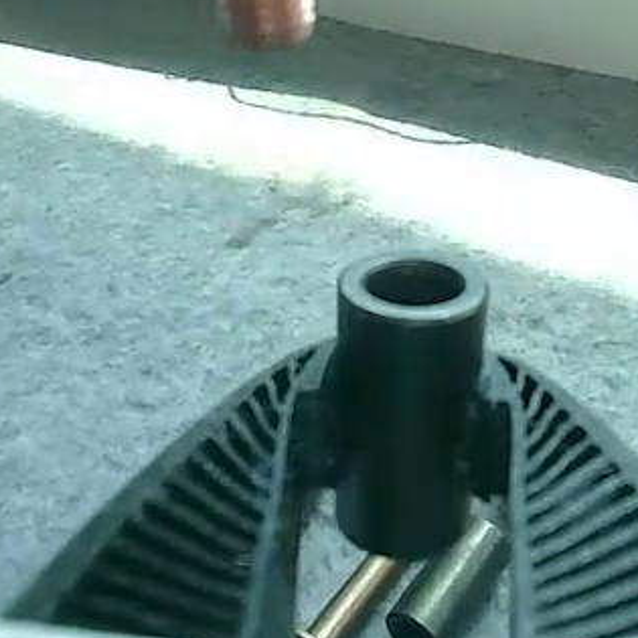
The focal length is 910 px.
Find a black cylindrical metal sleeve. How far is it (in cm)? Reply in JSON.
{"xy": [414, 314], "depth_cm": 10.8}
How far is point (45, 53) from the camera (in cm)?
57.5
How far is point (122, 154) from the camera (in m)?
0.458
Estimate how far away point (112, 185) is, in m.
0.431
